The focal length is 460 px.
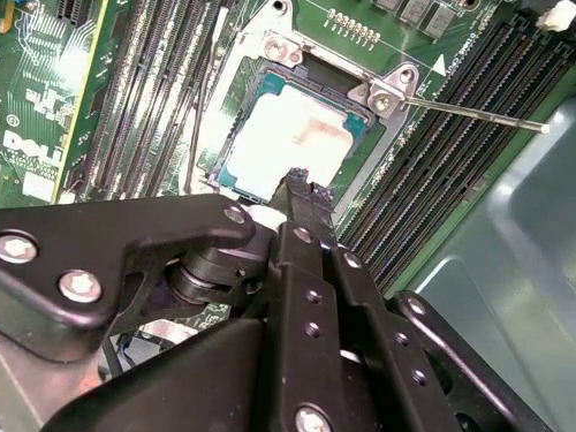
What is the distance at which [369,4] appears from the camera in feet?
0.560

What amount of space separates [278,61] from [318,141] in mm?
35

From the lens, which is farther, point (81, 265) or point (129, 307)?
point (129, 307)

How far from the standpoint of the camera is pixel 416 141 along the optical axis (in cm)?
19.6

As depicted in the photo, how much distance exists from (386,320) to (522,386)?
0.091 m

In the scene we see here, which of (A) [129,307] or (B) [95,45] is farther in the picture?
(B) [95,45]

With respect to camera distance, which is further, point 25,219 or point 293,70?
point 293,70

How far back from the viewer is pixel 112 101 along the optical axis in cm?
18.1

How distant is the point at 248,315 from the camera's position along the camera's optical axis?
0.105m

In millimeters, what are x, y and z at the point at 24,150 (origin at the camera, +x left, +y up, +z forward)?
(115, 29, 195)

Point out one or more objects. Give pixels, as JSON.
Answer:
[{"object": "thin steel wire lever", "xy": [472, 114]}]

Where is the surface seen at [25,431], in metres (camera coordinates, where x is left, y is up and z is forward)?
(0.036, -0.029, 0.058)

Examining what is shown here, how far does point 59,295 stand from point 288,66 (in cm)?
13.8

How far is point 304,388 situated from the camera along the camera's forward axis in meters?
0.066

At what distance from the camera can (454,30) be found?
17.7 cm

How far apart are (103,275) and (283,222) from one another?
0.058 m

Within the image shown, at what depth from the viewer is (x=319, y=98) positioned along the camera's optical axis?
0.184 metres

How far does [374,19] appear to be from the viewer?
0.569 ft
